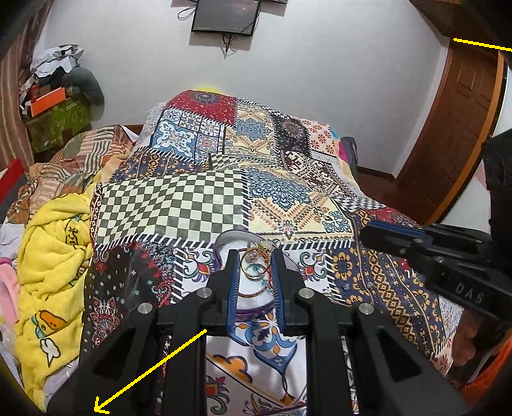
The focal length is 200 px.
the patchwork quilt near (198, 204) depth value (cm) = 26.6
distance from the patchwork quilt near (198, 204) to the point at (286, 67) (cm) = 133.6
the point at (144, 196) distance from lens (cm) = 27.6
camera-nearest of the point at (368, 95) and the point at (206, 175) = point at (206, 175)
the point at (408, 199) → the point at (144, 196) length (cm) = 224.1
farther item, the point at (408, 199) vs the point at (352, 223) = point at (408, 199)
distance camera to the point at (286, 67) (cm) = 113.0
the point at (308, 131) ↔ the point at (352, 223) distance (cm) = 51.7
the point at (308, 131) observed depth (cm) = 70.8
